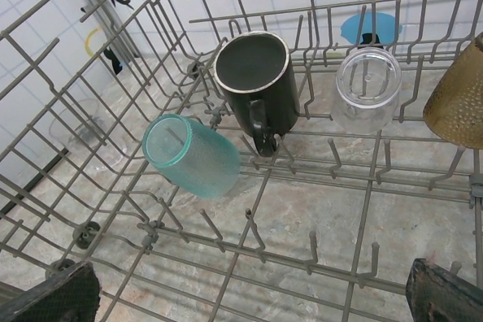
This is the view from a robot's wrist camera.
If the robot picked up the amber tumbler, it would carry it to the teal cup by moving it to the left in the frame.
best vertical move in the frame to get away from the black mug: down
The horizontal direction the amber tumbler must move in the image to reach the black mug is left.
